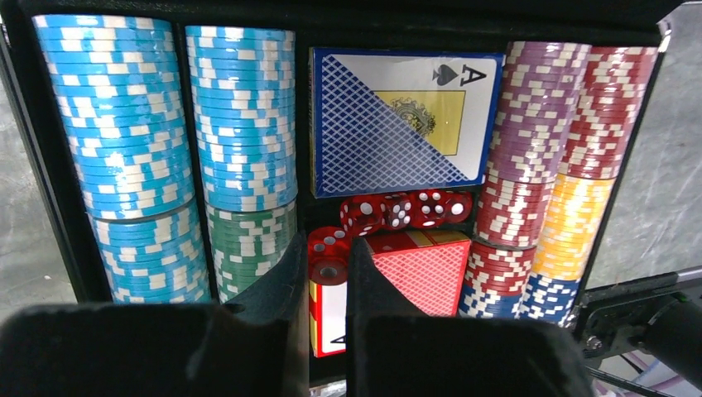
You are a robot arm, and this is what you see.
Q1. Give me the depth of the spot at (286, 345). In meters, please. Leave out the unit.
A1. 0.067

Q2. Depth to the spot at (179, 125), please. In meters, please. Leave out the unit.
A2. 0.134

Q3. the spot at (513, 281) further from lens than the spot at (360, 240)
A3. yes

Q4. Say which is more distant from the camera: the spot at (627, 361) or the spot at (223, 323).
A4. spot at (627, 361)

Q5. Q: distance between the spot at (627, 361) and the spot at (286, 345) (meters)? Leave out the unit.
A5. 0.495

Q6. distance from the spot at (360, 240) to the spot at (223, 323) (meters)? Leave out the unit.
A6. 0.095

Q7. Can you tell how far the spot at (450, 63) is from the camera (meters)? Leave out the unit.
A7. 0.159

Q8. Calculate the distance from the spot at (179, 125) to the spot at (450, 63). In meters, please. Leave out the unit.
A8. 0.117

